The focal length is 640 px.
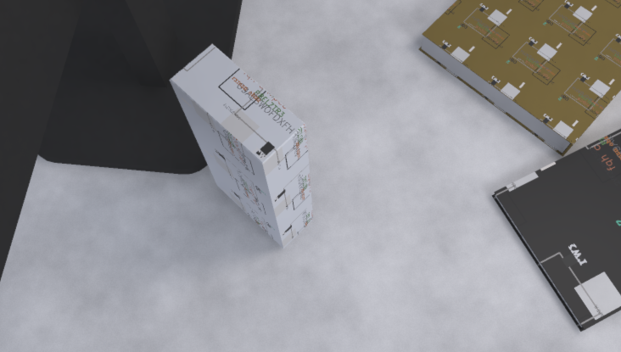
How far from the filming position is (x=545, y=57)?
0.579 meters

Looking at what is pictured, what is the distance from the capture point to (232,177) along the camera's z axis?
0.480 meters

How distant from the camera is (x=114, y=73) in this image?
60.4 centimetres

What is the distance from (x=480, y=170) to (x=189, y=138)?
0.263m

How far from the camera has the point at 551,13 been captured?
1.957ft

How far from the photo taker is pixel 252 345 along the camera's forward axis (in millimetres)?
516

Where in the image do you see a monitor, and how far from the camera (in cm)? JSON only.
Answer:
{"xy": [92, 102], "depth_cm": 59.3}

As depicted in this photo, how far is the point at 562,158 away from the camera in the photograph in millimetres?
560

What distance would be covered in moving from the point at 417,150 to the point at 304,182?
155mm

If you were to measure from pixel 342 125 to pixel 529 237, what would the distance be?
0.191m

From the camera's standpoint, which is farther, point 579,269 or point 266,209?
point 579,269

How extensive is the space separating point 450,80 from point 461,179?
0.332 feet

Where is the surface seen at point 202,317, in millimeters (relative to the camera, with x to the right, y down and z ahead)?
(-89, 117, 526)

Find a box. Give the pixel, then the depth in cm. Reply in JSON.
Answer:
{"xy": [248, 142], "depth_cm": 37.9}

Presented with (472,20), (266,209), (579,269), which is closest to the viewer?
(266,209)

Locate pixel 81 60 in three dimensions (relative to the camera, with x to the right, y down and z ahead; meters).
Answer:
(-0.220, -0.111, 0.611)

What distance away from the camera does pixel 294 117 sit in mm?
384

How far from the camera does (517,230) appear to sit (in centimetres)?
54.4
